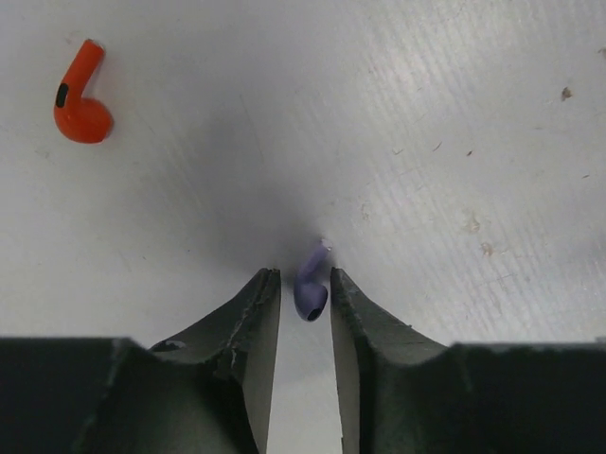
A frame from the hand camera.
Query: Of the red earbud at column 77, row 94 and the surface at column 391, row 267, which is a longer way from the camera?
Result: the surface at column 391, row 267
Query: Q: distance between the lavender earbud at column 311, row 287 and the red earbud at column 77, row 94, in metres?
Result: 0.106 m
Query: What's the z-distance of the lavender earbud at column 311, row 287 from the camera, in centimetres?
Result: 15.0 cm
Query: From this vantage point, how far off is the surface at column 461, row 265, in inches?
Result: 5.9 in
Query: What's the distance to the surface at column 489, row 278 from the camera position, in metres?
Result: 0.151 m
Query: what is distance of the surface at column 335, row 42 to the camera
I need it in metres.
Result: 0.119 m
